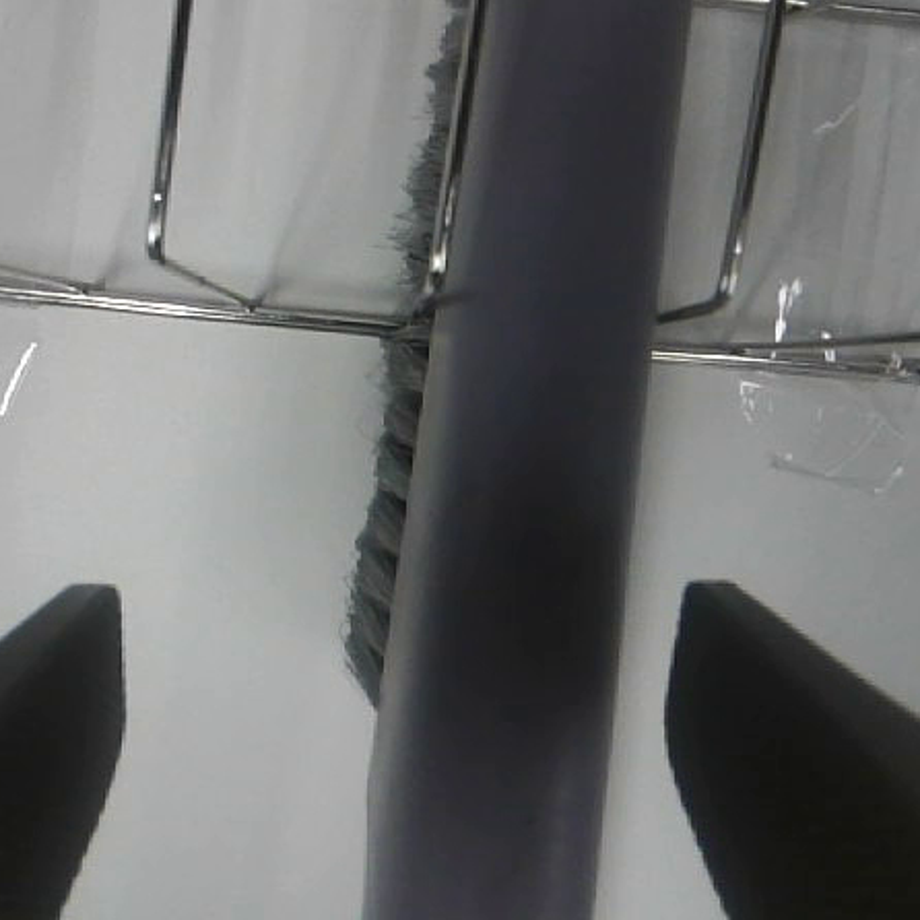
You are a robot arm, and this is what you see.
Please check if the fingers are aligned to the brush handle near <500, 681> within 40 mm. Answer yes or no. yes
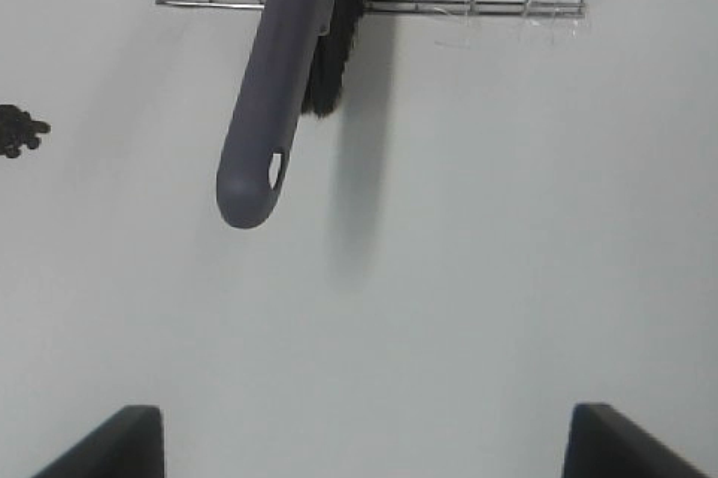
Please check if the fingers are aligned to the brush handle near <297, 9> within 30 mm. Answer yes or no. no
